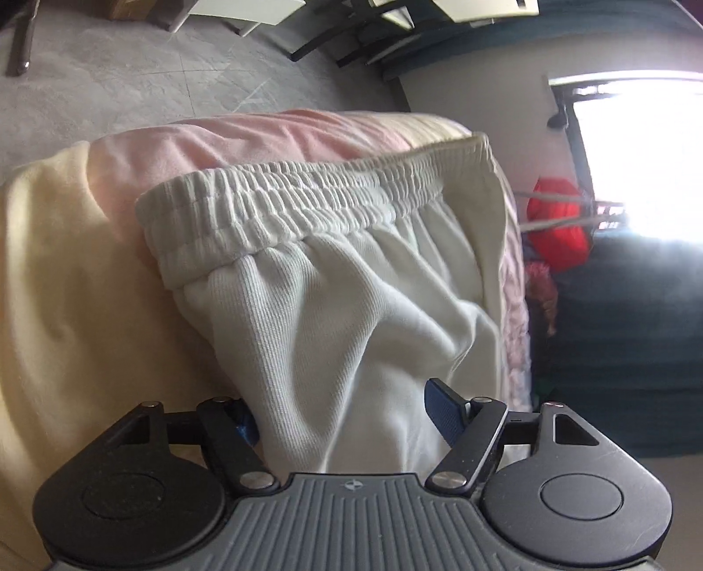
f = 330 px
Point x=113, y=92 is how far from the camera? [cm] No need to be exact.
53 cm
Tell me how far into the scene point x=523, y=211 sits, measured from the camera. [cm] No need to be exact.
131 cm
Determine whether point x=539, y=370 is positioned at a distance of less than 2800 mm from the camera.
Yes
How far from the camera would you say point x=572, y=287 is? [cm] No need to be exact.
148 cm
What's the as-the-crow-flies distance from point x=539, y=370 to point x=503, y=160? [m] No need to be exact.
1.09 m
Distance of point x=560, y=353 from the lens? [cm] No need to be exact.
168 cm
